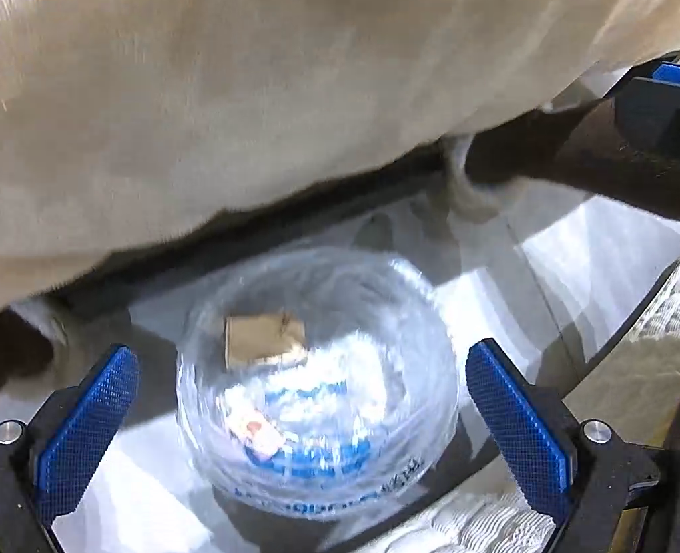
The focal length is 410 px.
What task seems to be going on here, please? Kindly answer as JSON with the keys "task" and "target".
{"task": "reaching down with an open gripper, seemingly to pick something up or put something down", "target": "the round clear plastic object or something in it"}
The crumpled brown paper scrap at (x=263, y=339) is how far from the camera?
381 millimetres.
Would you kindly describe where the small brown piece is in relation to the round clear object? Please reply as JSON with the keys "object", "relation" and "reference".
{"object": "small brown piece", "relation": "in", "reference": "round clear plastic object"}
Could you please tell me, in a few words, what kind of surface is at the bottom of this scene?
A pale, shiny tiled floor
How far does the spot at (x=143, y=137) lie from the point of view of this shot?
111 millimetres.
